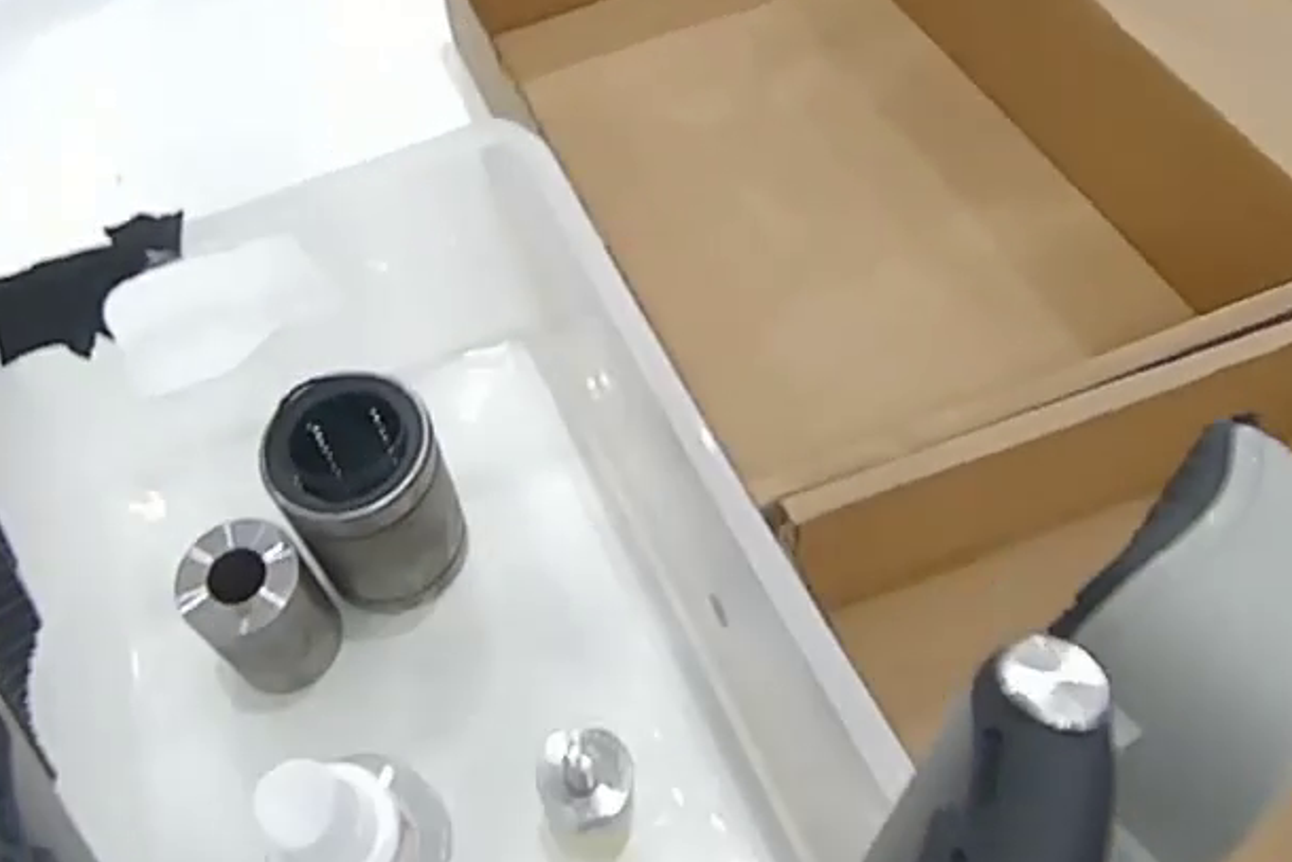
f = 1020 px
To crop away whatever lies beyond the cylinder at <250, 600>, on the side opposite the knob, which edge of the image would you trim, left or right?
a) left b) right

a

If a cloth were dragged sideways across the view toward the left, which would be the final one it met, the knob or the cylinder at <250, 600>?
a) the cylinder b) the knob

a

